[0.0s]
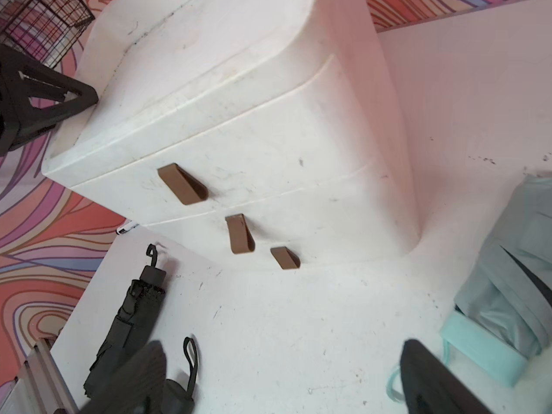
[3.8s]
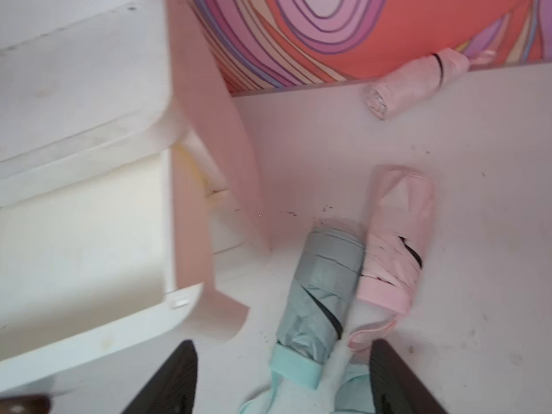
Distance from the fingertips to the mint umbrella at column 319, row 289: 0.232 metres.
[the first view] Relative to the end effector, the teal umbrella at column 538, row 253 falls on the right.
